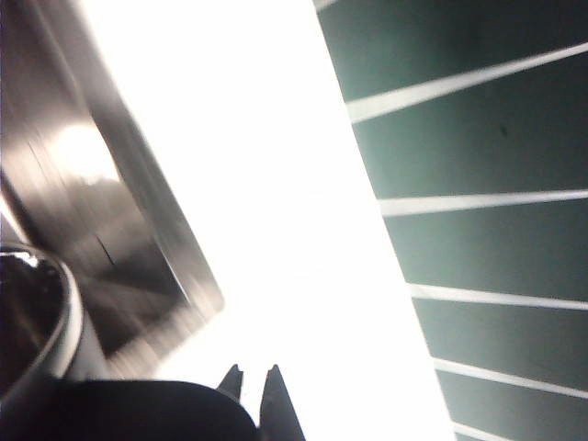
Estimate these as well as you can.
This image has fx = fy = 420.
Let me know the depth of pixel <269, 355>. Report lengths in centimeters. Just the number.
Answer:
31.1
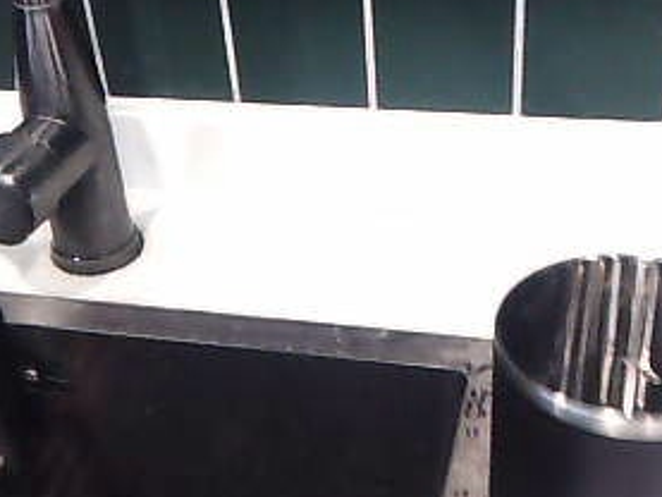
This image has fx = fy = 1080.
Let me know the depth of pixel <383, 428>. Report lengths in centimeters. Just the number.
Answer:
50.9
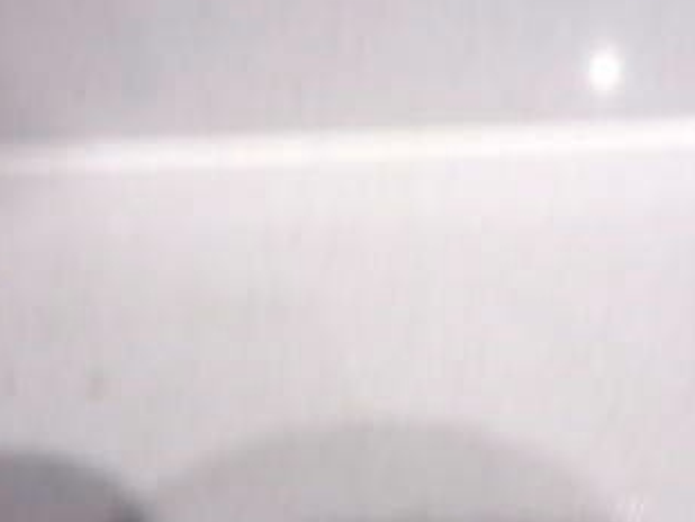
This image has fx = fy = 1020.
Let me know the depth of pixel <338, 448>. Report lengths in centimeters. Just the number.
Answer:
20.9
